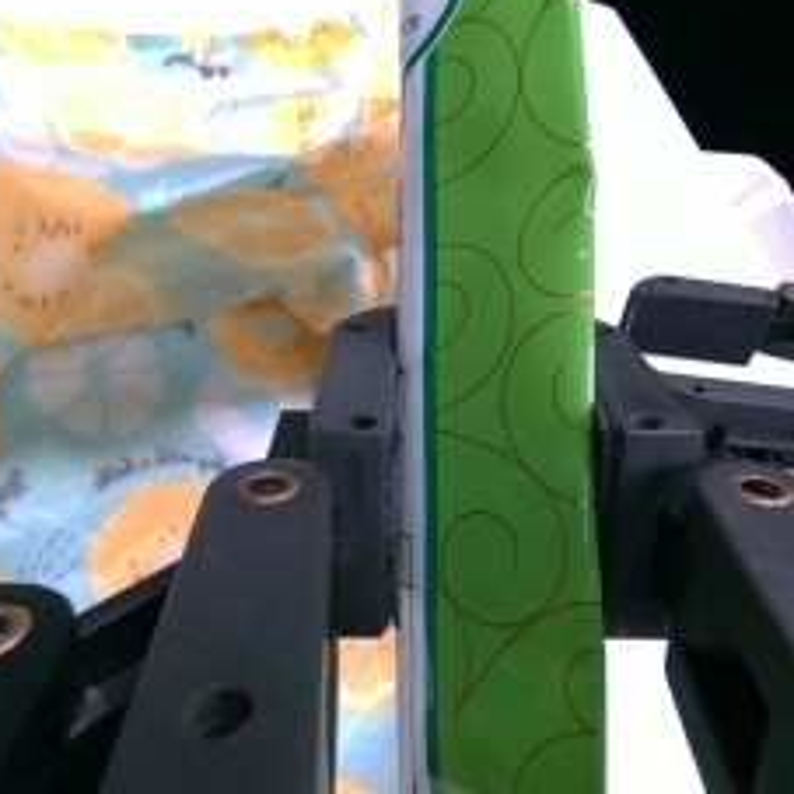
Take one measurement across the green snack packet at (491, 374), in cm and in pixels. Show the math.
Actual size ≈ 2.1 cm
Endpoints: (407, 374), (592, 374)
Size in pixels = 592 - 407 = 185 px
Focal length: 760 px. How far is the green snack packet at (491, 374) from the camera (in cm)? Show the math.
Distance from the camera = focal length × actual size / size in pixels = 760 × 2.1 / 185 = 8.6 cm
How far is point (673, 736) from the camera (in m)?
0.290
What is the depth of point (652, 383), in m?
0.091
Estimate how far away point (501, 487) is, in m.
0.084
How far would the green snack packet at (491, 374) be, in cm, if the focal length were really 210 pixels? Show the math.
Distance from the camera = focal length × actual size / size in pixels = 210 × 2.1 / 185 = 2.4 cm
